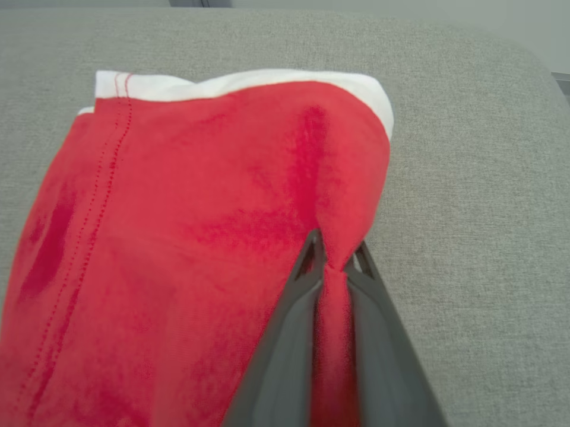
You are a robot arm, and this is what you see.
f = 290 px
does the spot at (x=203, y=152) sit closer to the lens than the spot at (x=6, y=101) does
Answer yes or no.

Yes.

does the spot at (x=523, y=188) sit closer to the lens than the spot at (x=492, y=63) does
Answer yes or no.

Yes.

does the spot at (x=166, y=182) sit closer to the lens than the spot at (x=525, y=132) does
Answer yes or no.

Yes.

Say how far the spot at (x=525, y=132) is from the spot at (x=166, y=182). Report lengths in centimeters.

About 21.5 centimeters.

